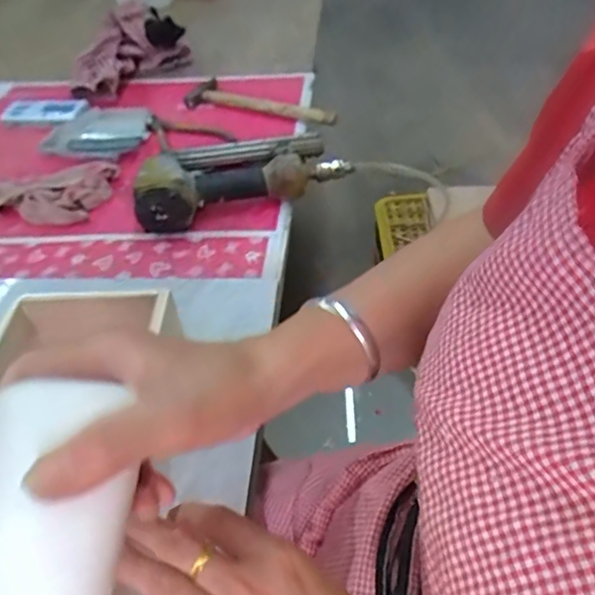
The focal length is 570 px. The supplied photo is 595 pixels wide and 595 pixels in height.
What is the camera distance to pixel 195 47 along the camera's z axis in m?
1.025

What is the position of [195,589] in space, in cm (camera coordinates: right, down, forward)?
(-5.1, 14.8, 29.6)

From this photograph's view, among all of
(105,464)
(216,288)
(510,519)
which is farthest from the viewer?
(216,288)

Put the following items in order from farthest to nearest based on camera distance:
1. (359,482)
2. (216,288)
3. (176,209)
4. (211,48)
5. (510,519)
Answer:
(211,48) > (176,209) > (216,288) > (359,482) > (510,519)

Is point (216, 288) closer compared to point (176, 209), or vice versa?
point (216, 288)

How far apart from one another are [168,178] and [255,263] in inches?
5.24

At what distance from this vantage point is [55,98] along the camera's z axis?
93.1cm

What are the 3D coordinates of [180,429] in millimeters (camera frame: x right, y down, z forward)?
(-51, 58, 253)

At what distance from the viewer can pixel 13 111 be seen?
890 millimetres

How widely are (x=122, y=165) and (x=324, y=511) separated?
52.7 cm

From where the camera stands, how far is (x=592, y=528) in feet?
0.552

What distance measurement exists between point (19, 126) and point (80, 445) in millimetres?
795

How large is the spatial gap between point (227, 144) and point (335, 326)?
0.496m

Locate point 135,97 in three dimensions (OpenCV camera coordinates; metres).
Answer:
(-0.261, -0.322, 0.916)

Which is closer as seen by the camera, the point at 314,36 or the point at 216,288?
the point at 216,288

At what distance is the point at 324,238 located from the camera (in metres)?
1.696

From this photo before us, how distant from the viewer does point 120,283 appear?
0.603 metres

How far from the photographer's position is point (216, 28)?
45.24 inches

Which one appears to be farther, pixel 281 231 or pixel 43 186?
pixel 43 186

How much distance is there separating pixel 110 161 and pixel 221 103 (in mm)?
214

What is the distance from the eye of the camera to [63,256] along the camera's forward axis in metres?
0.653

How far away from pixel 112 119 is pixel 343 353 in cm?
67.9

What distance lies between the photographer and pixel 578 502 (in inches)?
6.94
